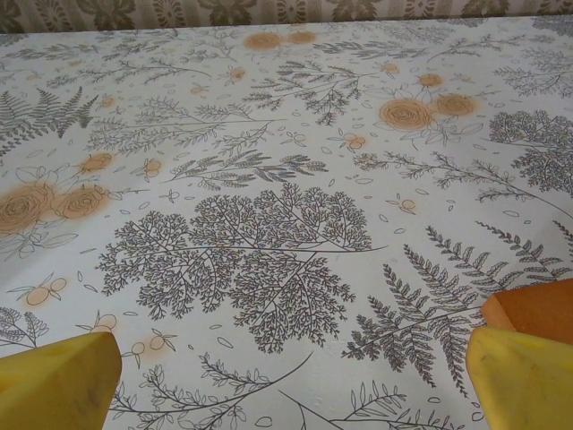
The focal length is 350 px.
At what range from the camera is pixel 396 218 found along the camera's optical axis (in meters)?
0.21

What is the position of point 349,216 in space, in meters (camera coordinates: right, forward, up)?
(0.036, 0.211, -0.001)

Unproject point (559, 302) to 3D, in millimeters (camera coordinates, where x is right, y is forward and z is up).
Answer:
(119, 152, -39)

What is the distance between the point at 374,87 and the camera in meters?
0.30

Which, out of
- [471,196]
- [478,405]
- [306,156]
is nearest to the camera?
[478,405]

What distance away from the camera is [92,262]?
0.656ft

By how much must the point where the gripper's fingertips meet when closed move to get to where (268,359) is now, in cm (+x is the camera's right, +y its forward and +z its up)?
(-1.1, 6.8, -3.1)

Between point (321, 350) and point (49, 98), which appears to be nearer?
point (321, 350)

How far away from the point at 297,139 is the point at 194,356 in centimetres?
16.4

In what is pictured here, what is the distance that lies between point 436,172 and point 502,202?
43 millimetres

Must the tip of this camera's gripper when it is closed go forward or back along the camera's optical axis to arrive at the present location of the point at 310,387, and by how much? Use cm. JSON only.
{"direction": "forward", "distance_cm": 5.9}

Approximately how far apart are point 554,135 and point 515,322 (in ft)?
0.56

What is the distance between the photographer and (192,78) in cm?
32.4

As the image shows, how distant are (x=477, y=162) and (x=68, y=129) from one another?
315mm

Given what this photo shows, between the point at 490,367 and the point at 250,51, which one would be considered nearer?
the point at 490,367

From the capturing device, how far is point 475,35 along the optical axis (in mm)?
348

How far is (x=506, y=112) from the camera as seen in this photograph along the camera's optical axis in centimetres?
26.7

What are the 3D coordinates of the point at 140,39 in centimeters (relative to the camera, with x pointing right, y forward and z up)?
(-16.5, 38.4, 19.4)

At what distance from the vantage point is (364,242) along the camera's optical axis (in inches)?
7.83

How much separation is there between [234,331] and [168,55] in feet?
0.99

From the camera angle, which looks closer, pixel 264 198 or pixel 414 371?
pixel 414 371

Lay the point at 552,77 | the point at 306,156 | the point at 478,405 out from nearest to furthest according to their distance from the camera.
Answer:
the point at 478,405 → the point at 306,156 → the point at 552,77

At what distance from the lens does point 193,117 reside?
0.934 ft

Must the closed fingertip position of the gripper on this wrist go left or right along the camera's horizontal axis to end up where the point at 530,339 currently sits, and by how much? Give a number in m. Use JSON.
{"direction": "right", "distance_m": 0.055}

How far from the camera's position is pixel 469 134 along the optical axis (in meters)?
0.25

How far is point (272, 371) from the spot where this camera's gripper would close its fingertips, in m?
0.07

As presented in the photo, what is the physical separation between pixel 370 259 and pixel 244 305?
0.07 metres
